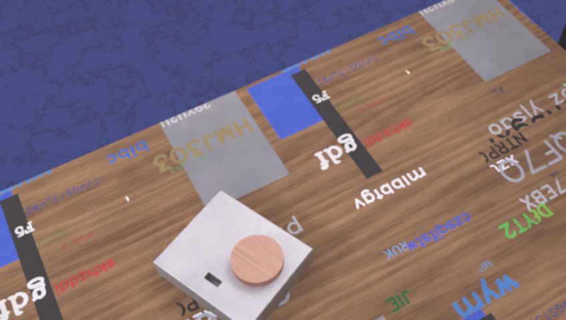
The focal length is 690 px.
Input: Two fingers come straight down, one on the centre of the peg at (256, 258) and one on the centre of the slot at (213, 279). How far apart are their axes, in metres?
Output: 0.03
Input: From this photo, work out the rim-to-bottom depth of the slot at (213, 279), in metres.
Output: 0.01
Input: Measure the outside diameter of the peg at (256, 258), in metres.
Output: 0.04
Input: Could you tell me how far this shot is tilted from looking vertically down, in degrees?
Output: 35
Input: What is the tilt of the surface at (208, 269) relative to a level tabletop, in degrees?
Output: 1
